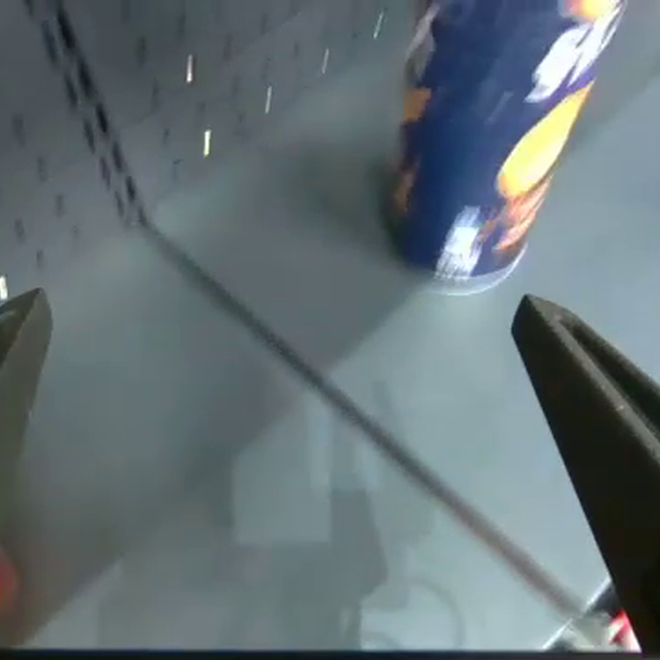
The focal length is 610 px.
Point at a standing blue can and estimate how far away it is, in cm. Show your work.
Pixel: (490, 156)
Opposite edges: (406, 91), (560, 155)
Size in pixels = sqrt((560 - 406)^2 + (155 - 91)^2) = 167 px
Physical size ≈ 6.6 cm
Distance = focal length * physical size / size in pixels = 610 * 6.6 / 167 = 24.1 cm
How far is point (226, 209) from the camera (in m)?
0.357
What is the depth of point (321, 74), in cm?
39.0
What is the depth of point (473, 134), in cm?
22.6
